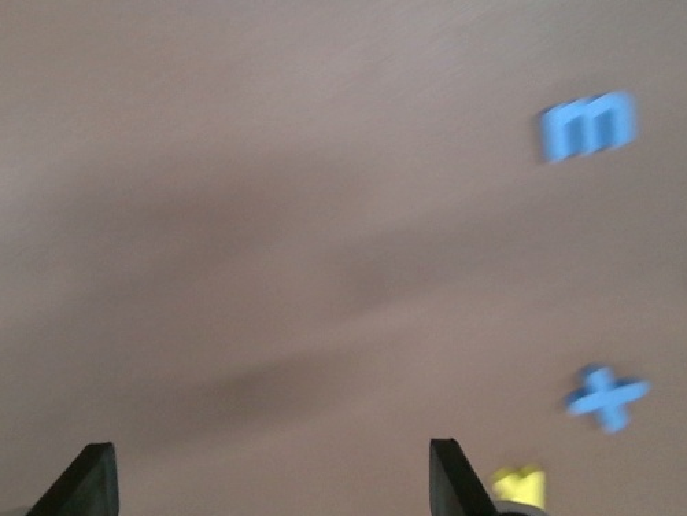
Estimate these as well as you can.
What's the range from the camera to point x=536, y=26? Roughly is fine. Say it as you would aloud.
Answer: two hundred thirty-four millimetres
I'd like the distance from the camera to point x=61, y=312. Roughly is fine. Say it as you would aloud.
Answer: two hundred forty-one millimetres
Give the 3D distance separating point x=497, y=54 and point x=61, y=312. Roughly is fine. Say it as you would aloud.
Answer: two hundred thirty-one millimetres
Find the depth of point x=11, y=356. Roughly is fine. Say it as you would aloud.
Answer: two hundred forty-four millimetres
Range to point x=468, y=258? Roughly is fine. Say it as you would aloud.
Answer: two hundred fifty-seven millimetres
